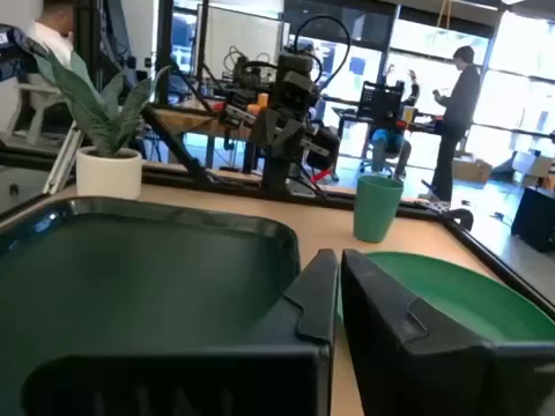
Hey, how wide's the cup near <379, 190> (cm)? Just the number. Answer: 6.7
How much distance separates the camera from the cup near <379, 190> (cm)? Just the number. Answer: 61.0
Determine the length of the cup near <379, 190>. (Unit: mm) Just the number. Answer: 119
